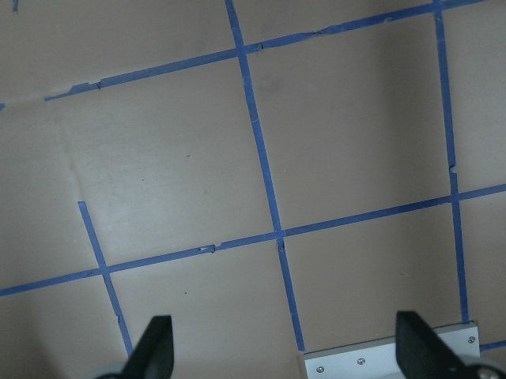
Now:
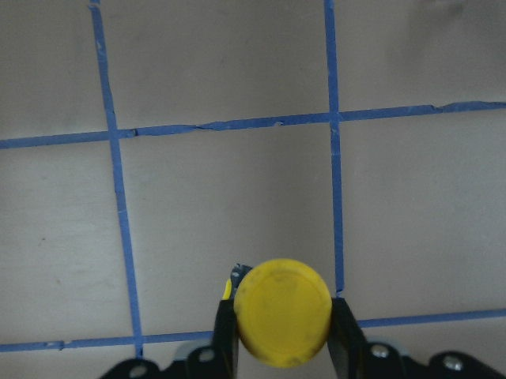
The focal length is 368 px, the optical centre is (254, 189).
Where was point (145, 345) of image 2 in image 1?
[285, 238]
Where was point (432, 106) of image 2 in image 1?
out of view
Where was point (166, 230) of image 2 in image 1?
[294, 133]
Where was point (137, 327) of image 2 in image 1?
[277, 223]
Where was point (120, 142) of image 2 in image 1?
[247, 57]
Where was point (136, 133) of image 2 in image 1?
[261, 47]
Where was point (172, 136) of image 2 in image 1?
[294, 44]
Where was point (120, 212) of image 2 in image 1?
[253, 121]
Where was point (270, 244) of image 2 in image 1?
[387, 132]
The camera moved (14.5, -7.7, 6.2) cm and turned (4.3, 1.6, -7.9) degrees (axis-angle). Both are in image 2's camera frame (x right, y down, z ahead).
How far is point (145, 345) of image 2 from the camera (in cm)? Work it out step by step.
In image 1: (285, 238)
Lens distortion: small
With the camera's turn undone = (285, 238) rotated by (-4.3, -1.6, 7.9) degrees = (266, 269)
Shift in x = 266 - 145 = 121 px
Pixels from centre = 266 - 254 = 12 px
Depth = (focal length * move right - pixels from centre * move ahead) / shift = (368 * 14.5 - 12 * 6.2) / 121 = (5336 - 74.4) / 121 = 5261.6 / 121 = 43.5 cm
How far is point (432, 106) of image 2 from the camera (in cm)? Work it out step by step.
In image 1: out of view, so can't triangulate
Depth ≈ 39.0 cm
